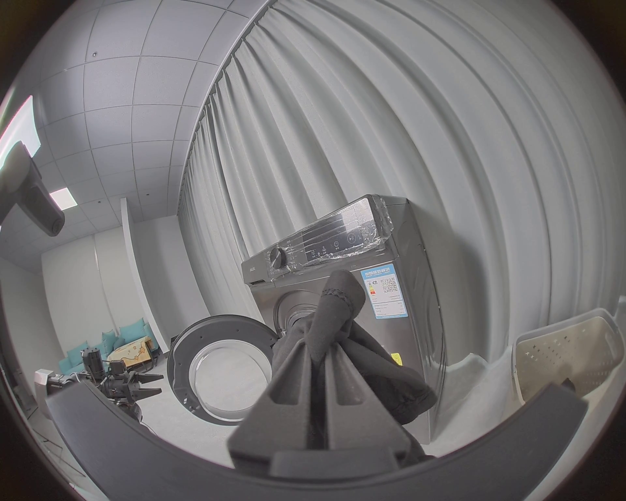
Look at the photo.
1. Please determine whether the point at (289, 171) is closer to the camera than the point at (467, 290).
No
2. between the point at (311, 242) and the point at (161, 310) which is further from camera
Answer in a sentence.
The point at (161, 310) lies farther out.
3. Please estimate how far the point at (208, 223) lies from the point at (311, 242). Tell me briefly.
~2.096 m
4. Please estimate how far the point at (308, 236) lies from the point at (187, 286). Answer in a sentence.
It comes to 4.283 m.
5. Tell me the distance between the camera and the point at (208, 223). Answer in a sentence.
That's 1.957 m.
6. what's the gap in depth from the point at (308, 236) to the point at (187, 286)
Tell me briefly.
Something like 2.983 m.
